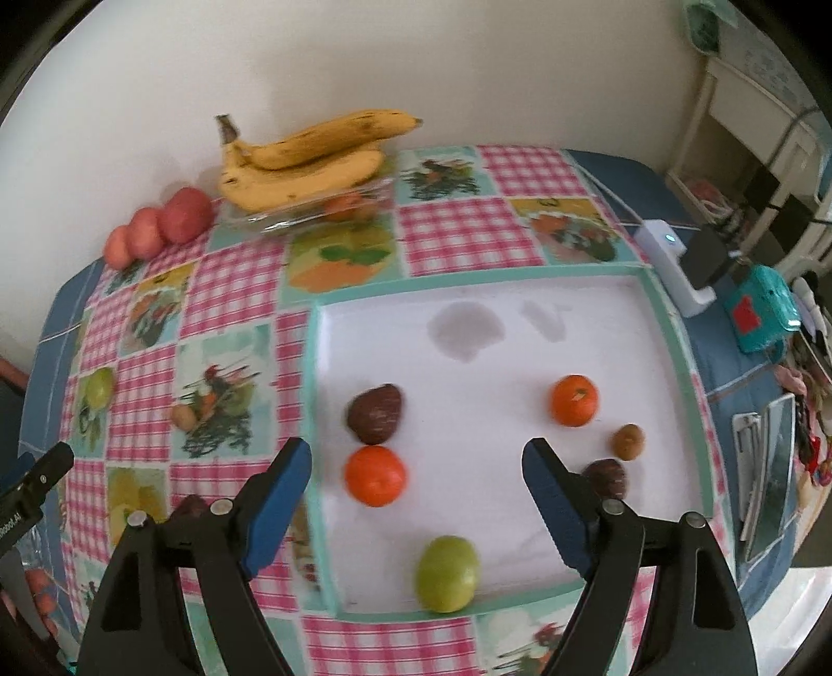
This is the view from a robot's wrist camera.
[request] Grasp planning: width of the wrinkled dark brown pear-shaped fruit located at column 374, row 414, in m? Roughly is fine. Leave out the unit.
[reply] 0.04
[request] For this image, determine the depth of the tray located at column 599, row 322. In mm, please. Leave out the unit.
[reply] 239
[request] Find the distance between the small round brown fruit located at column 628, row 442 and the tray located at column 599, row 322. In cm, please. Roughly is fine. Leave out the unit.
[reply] 11
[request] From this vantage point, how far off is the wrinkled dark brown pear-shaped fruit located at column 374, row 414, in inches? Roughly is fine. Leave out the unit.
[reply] 8
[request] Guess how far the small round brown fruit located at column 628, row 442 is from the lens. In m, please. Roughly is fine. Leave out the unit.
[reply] 0.18
